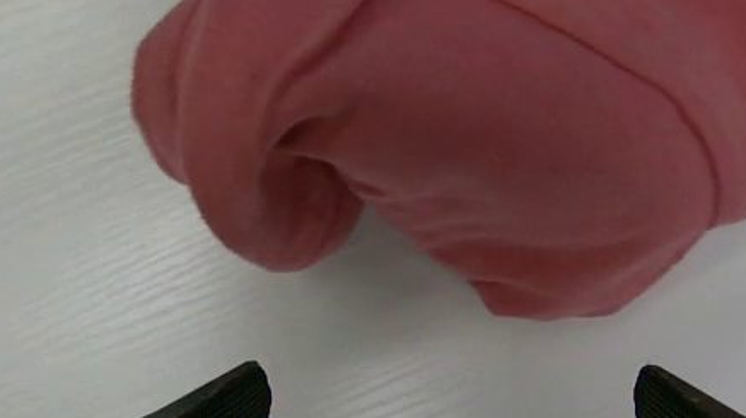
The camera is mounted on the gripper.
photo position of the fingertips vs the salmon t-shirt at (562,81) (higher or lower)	Lower
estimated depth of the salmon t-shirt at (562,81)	5.5 inches
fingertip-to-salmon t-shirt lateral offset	Right by 1.0 inches
